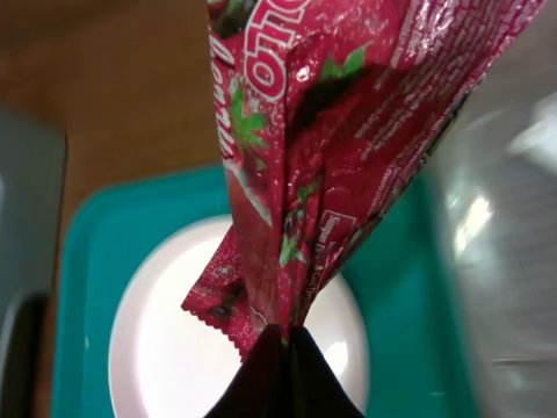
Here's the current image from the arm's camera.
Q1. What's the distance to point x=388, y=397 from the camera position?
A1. The camera is 23.2 centimeters from point x=388, y=397.

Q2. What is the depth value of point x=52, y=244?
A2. Its depth is about 35.9 centimeters.

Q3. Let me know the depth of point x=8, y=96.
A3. Roughly 42.7 centimeters from the viewpoint.

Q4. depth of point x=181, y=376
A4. The camera is 27.5 centimeters from point x=181, y=376.

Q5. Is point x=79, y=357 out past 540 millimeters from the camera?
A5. no

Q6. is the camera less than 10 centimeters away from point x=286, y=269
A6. yes

